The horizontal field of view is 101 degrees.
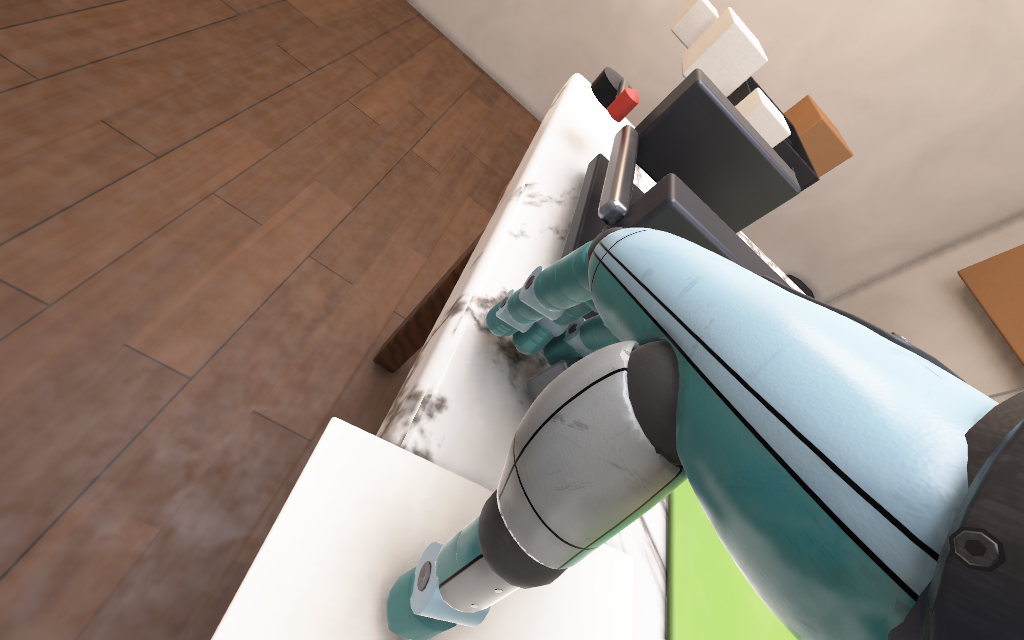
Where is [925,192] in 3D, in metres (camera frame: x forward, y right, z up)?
(1.893, 1.838, 0.567)

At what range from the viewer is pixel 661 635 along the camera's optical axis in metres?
0.23

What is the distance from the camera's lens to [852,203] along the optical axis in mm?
2002

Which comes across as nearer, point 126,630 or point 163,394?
point 126,630

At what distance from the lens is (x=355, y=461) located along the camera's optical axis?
175 mm

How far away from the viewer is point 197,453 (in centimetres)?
74.1

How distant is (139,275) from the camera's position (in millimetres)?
813

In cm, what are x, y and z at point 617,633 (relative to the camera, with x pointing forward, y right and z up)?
(20.9, 5.2, -15.4)

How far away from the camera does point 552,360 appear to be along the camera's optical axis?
9.64 inches

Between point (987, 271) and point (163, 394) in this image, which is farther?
point (987, 271)

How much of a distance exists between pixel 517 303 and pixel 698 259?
0.11 meters

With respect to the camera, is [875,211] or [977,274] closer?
[977,274]

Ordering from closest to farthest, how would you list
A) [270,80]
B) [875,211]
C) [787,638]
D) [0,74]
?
[787,638] → [0,74] → [270,80] → [875,211]

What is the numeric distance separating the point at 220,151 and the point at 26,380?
624 mm

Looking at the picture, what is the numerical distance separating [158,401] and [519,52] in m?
1.90

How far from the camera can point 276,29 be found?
4.363 ft

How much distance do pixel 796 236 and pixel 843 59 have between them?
0.81 m

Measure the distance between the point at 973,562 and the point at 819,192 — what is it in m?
2.49

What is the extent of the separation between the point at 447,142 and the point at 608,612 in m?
1.61

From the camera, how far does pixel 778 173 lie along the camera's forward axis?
341 millimetres

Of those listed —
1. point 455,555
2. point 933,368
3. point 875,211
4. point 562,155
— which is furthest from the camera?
point 875,211

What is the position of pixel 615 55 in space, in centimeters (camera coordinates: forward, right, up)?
(182.7, 44.4, 113.5)

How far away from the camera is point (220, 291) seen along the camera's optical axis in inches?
34.79
